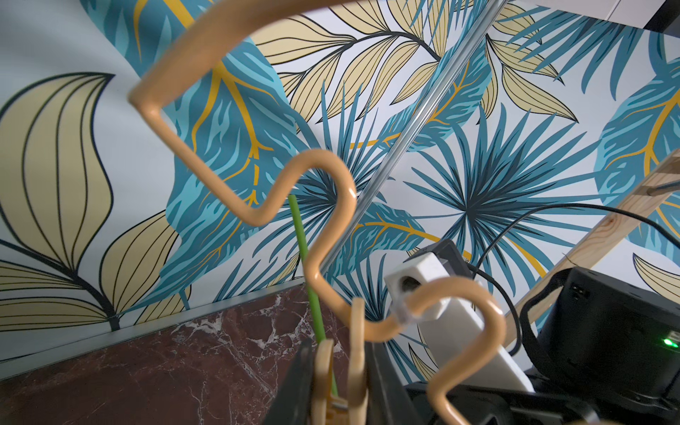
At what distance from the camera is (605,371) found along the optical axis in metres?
0.137

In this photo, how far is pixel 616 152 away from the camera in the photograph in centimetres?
50.4

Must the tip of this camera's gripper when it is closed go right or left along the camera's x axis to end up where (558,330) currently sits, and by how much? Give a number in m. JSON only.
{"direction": "right", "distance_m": 0.146}

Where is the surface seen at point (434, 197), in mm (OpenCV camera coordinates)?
(273, -37, 682)

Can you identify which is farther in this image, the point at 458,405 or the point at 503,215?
the point at 503,215

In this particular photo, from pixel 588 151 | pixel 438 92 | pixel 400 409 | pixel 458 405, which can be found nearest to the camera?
pixel 400 409

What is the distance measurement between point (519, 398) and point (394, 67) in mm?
551

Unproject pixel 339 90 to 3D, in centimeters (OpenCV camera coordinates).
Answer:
(0.0, -20.9, 44.1)

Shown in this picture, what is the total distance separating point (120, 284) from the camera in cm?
34.5

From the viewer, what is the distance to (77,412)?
0.279 m

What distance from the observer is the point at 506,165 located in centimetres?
60.2

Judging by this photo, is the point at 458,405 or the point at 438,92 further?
the point at 438,92

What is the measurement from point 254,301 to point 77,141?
438mm

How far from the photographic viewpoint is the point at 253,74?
1.028 ft

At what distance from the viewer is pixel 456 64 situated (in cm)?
66.5

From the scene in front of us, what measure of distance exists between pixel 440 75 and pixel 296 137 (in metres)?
0.492

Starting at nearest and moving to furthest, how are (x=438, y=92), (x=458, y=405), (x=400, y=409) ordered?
(x=400, y=409) < (x=458, y=405) < (x=438, y=92)

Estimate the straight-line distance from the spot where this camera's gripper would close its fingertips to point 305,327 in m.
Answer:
0.566

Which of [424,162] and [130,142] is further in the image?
[424,162]

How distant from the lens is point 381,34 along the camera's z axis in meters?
0.437

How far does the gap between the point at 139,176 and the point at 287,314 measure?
44.1 cm

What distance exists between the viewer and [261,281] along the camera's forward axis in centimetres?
62.7

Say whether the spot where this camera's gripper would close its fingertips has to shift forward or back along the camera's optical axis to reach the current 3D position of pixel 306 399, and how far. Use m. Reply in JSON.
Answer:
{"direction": "back", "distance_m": 0.029}

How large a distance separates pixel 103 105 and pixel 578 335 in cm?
41.8

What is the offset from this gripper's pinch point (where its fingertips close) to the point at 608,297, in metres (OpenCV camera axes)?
(0.158, -0.003, 0.044)

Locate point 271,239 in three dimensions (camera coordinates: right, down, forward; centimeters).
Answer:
(-15.8, 6.3, 55.9)

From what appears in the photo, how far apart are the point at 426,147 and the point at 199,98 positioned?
599mm
